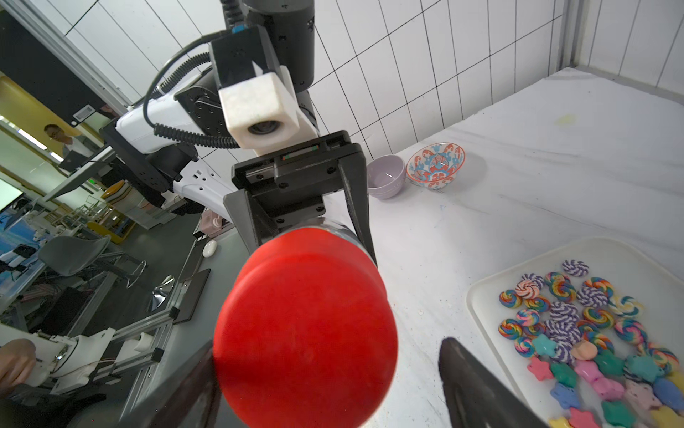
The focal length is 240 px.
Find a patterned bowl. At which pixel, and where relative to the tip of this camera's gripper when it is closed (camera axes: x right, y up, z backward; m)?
[437, 166], offset (0.252, 0.157, -0.478)

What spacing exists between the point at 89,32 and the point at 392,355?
0.801 meters

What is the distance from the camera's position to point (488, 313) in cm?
35.7

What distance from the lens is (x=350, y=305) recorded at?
0.076m

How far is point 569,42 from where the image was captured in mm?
578

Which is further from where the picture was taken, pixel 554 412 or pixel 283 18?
pixel 554 412

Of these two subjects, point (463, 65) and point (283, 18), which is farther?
point (463, 65)

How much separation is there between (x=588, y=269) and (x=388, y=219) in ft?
1.079

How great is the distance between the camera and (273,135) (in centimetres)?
13.7

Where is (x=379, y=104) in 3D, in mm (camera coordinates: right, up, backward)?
(131, 281, -658)

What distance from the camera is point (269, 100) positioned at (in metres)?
0.116

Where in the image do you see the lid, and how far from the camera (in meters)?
(306, 325), 0.075 meters

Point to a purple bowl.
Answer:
[387,177]

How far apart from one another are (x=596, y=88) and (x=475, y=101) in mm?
235

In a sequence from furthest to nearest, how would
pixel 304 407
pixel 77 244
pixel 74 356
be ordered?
pixel 77 244, pixel 74 356, pixel 304 407

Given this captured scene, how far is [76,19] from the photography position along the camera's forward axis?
49.5 cm

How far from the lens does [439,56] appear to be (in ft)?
1.965

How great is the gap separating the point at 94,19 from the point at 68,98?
0.274m

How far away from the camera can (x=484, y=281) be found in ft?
1.251

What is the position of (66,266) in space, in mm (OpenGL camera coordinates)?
(-2080, -382, -1869)
